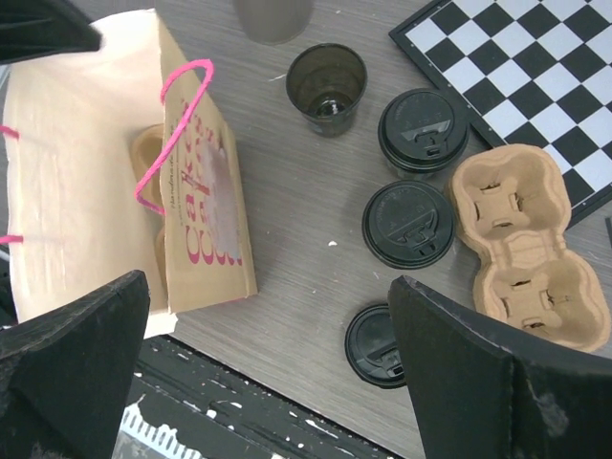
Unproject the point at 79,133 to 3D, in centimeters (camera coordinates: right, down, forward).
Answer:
(-18.8, -8.0, 33.0)

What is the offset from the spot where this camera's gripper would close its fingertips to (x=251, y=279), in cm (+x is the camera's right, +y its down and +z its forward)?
(-5.2, 4.0, 34.1)

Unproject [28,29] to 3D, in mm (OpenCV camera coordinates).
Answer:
(-176, -127, 249)

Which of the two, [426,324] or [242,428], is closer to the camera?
[426,324]

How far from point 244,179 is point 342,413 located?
31.5 centimetres

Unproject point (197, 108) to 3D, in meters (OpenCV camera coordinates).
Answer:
(-0.090, -0.100, 0.337)

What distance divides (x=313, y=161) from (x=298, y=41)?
0.176m

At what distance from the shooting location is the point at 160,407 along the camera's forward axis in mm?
504

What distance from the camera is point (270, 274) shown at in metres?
0.522

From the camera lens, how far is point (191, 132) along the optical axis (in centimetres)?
32.0

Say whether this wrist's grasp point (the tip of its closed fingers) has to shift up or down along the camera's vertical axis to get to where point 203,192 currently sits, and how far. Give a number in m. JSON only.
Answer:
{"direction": "up", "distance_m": 0.050}

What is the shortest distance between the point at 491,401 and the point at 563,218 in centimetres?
40.6

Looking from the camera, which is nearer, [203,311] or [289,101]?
[203,311]

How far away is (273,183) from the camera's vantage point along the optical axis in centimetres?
54.3

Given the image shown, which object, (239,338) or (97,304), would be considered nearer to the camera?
(97,304)

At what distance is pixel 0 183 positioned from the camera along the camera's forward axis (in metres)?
0.597

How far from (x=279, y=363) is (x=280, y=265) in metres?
0.120

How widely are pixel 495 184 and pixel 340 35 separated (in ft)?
0.931

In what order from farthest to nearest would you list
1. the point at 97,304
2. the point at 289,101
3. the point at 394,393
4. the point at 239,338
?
the point at 289,101
the point at 239,338
the point at 394,393
the point at 97,304

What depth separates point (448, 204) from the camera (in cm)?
41.9

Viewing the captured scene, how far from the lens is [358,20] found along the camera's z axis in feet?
1.865

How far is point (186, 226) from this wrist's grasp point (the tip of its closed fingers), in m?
0.163

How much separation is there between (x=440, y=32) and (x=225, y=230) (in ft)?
1.231

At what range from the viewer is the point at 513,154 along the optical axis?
0.442 metres

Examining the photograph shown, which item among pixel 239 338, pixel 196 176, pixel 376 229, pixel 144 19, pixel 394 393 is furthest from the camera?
pixel 239 338

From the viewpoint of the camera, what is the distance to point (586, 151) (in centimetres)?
48.3

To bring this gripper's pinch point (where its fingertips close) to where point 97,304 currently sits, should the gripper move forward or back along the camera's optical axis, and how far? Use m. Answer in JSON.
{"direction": "back", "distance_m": 0.043}
